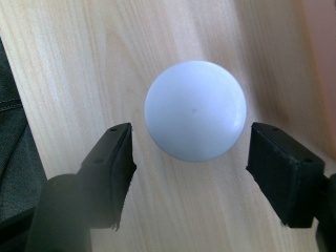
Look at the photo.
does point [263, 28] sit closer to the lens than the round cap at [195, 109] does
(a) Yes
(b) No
(b)
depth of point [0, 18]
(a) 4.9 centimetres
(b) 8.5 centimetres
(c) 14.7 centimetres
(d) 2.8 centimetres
(c)
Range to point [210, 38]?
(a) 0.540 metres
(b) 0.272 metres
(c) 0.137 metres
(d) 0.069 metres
(c)
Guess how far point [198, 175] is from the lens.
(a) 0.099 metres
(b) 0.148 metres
(b)
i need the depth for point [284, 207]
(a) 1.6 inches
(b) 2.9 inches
(b)
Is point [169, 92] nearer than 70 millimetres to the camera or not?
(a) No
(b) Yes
(a)
